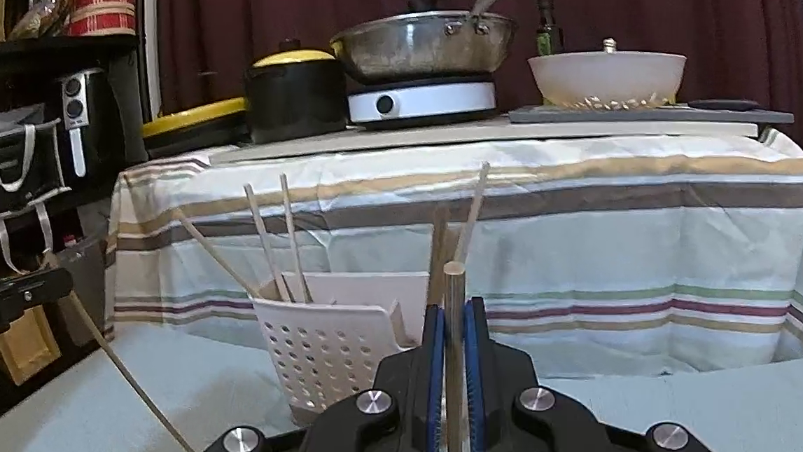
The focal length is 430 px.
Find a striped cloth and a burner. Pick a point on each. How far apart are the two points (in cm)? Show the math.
Striped cloth: at (618, 254), depth ≈ 46.4 cm
Burner: at (428, 102), depth ≈ 61.7 cm
Difference across the image ≈ 30.8 cm
Depth difference = 61.7 - 46.4 = 15.3 cm
Distance = √(difference across the image² + depth difference²) = √(30.8² + 15.3²) = 34.4 cm
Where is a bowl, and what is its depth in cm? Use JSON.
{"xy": [626, 80], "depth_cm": 49.1}
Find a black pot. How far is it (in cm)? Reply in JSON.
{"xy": [295, 90], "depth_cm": 72.3}
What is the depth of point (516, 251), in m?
0.494
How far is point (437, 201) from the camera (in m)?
0.504
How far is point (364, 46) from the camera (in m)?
0.606
